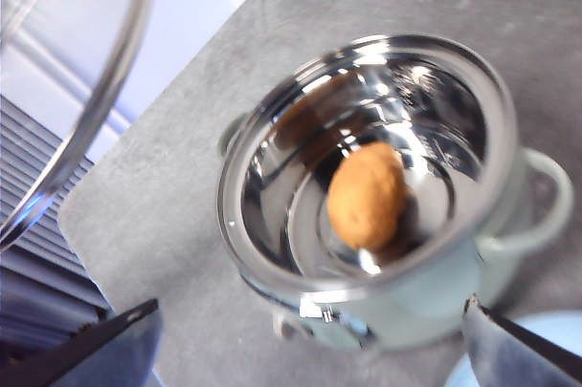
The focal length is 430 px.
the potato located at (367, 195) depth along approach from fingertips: 8.5 in
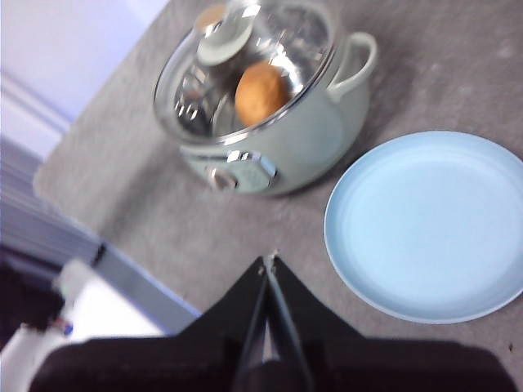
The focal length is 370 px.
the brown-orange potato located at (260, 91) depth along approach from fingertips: 13.2 in
